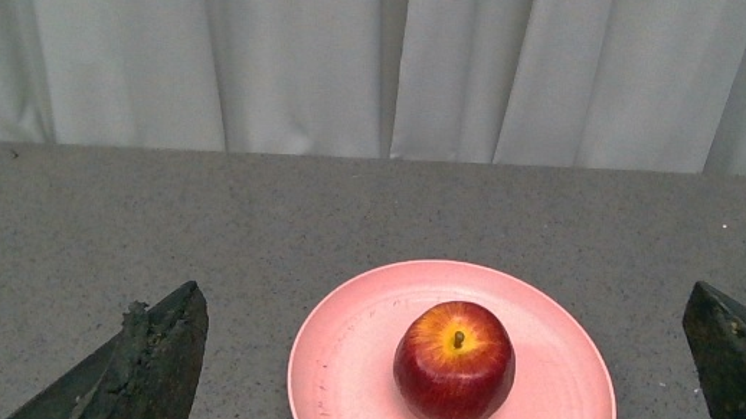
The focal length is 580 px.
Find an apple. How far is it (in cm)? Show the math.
Location: (455, 353)
Edges: (402, 395), (507, 335)
Size in the image = sqrt((507 - 402)^2 + (395 - 335)^2) = 121 px
Real size: about 7.7 cm
Distance from the camera = focal length * real size / size in the image = 580 * 7.7 / 121 = 36.9 cm
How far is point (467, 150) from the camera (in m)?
0.701
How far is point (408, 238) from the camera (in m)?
0.574
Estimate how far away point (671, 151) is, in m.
0.702
